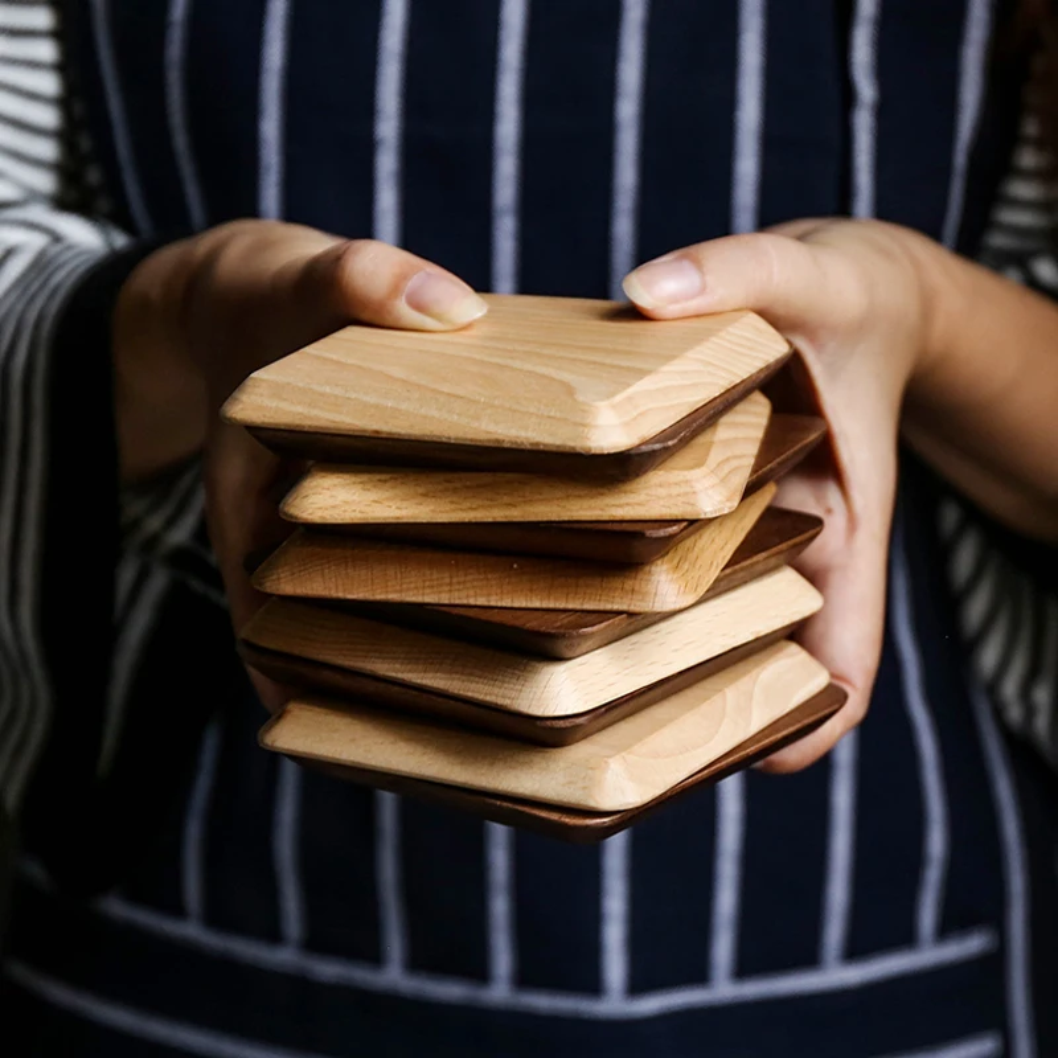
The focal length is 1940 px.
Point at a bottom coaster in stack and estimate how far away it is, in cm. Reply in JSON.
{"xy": [583, 766], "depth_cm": 37.3}
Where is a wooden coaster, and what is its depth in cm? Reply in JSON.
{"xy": [536, 672], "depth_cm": 36.8}
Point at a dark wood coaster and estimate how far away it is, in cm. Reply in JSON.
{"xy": [591, 819], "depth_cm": 37.2}
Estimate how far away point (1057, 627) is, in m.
0.544
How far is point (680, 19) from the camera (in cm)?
50.2
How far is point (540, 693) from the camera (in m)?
0.366
